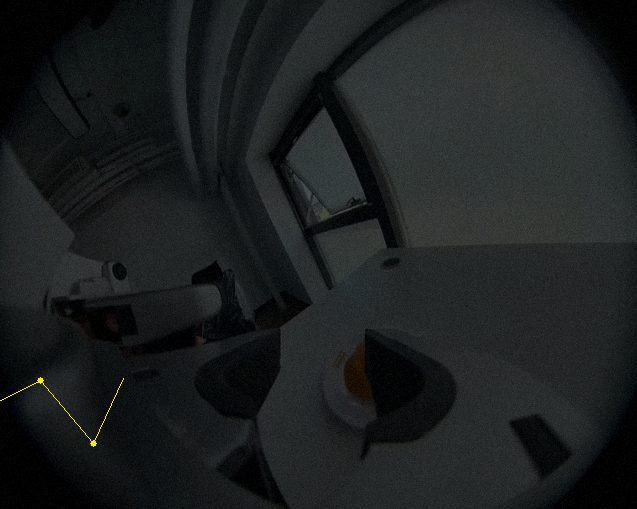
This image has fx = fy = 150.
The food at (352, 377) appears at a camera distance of fourteen centimetres.
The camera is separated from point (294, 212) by one hundred forty-eight centimetres.
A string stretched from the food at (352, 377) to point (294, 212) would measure one hundred forty-eight centimetres.
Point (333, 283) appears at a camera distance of one hundred sixty-eight centimetres.
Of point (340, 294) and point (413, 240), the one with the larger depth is point (413, 240).
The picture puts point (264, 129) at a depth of ninety-four centimetres.
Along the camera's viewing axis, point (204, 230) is one hundred eighty-five centimetres out.
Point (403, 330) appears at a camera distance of twenty-two centimetres.
